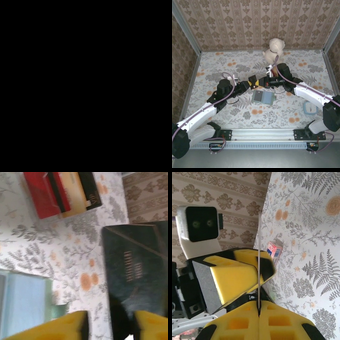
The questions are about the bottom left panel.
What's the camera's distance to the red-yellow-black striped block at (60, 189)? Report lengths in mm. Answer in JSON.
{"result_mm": 337}
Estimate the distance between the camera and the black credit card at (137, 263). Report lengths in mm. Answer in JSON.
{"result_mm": 94}
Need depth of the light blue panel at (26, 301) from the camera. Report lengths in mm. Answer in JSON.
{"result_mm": 283}
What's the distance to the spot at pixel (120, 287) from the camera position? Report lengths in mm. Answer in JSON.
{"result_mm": 92}
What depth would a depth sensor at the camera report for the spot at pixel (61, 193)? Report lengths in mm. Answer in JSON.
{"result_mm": 338}
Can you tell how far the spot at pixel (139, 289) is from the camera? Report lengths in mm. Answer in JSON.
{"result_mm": 96}
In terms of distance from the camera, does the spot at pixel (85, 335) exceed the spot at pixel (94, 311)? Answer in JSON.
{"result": false}
